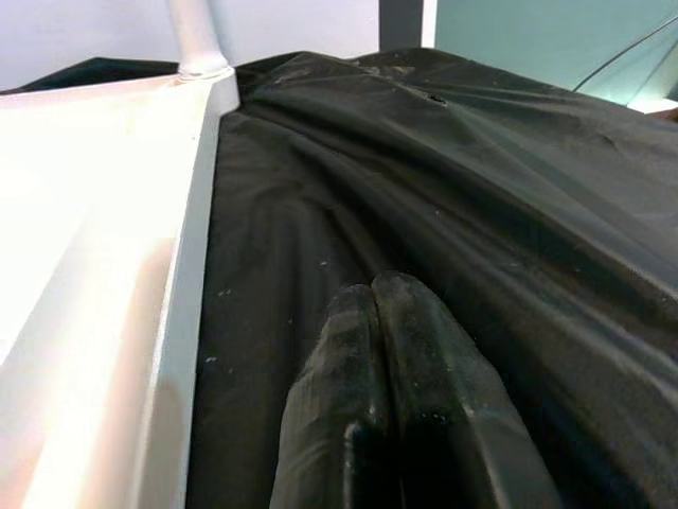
1. What distance is point <282, 60> from the camera at?
42.5 centimetres.
2. If I drew a straight line from point <282, 60> to point <414, 185>, how long would it be?
29.5 centimetres.
3. Give the depth of point <237, 70> relative to the camera.
43.2 centimetres.
4. Give me the range from the camera to point <604, 206>.
17.5 centimetres.
5. Hey, which is nearer the camera, point <406, 353> or point <473, 231>?
Point <406, 353>.
